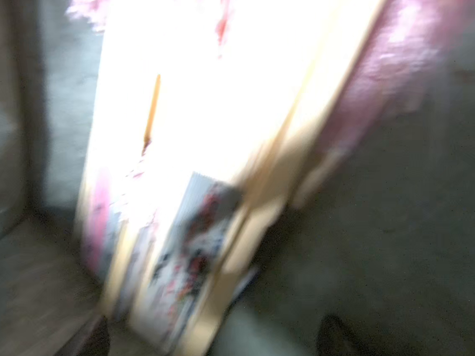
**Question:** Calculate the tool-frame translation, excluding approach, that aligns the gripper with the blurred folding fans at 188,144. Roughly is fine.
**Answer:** left by 1 cm, up by 5 cm

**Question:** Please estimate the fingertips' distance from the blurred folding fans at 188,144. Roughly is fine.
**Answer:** 6 cm

